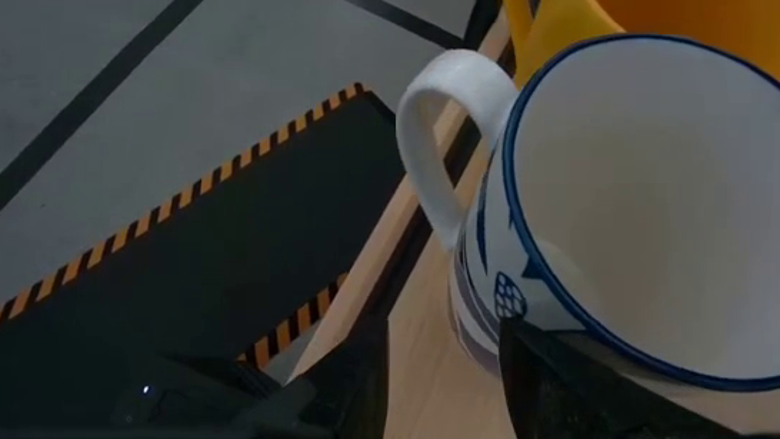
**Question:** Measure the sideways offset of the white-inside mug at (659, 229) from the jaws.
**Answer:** Maybe 2.3 inches right.

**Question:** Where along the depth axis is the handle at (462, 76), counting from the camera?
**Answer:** The handle at (462, 76) sits about 4.7 inches away.

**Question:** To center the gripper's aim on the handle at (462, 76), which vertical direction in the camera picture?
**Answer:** Looks like up.

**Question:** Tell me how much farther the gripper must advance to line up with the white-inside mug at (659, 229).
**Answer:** Roughly 1.0 inches ahead of the tips.

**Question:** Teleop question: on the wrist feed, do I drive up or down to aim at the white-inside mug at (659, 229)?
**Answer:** It's up.

